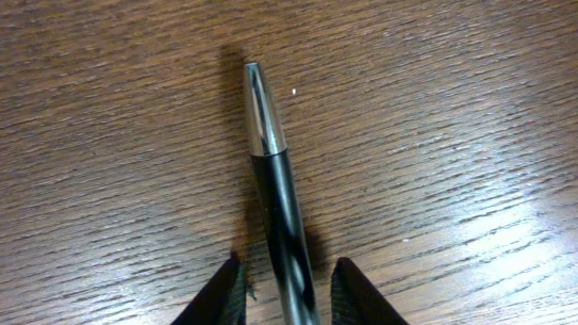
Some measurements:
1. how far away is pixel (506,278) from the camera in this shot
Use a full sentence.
From the viewpoint of this photo, pixel (506,278) is 10.5 cm away.
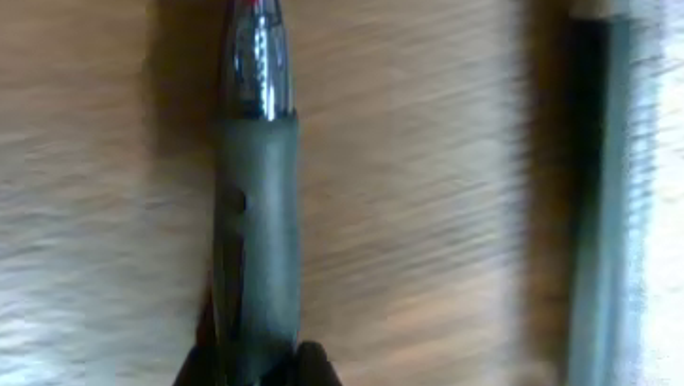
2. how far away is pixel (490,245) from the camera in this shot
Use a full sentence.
From the viewpoint of this photo, pixel (490,245) is 9.8 cm away.
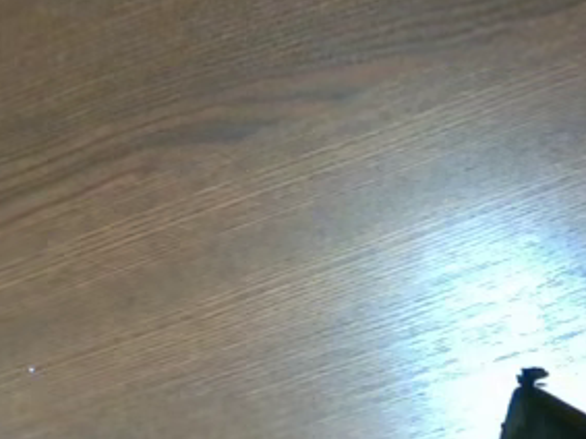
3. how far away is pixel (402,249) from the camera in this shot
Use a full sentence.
From the viewpoint of this photo, pixel (402,249) is 33.6 cm away.
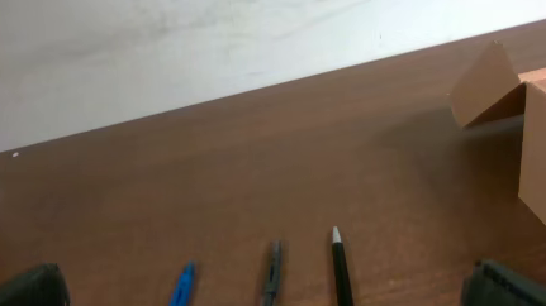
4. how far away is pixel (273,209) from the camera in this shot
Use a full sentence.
From the viewpoint of this photo, pixel (273,209) is 38.1 cm away.
